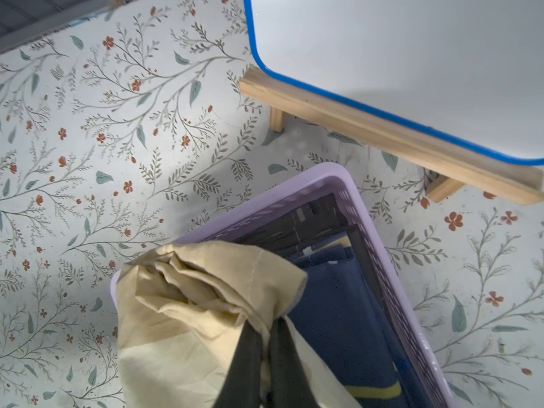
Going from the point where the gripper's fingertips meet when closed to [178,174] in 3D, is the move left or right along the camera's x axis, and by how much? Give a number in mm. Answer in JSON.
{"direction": "left", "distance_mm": 125}

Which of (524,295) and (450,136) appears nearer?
(450,136)

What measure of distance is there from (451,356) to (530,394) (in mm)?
70

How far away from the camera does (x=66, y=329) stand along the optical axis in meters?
0.355

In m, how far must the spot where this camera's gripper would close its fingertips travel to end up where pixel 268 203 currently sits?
0.108

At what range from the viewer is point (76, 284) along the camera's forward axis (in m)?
0.348

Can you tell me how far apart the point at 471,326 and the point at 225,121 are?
0.339m

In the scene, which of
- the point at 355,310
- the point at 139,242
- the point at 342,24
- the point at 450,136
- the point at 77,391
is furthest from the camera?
the point at 77,391

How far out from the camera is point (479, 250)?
0.758 ft

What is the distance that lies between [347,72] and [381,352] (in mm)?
196

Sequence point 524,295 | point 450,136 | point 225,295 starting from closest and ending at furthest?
point 225,295 → point 450,136 → point 524,295

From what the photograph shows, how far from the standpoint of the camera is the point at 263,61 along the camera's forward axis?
16.8cm

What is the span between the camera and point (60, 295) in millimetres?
355

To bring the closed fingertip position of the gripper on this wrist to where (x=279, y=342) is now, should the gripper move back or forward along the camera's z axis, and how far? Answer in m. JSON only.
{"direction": "back", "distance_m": 0.018}

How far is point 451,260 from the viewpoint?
0.777 feet

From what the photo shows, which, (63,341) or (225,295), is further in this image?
(63,341)

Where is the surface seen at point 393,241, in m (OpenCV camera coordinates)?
(0.131, 0.038, 0.249)

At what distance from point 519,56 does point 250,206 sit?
6.60 inches

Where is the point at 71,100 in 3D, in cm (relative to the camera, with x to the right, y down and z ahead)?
(-30.3, -14.6, 33.9)

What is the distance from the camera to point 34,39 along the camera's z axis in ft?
1.151

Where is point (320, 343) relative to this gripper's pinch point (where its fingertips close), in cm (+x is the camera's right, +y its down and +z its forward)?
(4.2, 6.2, 10.3)

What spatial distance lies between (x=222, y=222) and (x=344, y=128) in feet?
0.402

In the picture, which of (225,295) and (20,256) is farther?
(20,256)

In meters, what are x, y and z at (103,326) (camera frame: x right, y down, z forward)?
(-0.250, 0.170, 0.339)

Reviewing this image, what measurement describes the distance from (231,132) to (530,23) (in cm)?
24.9

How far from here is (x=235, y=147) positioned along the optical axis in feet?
0.934

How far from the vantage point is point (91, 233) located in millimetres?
338
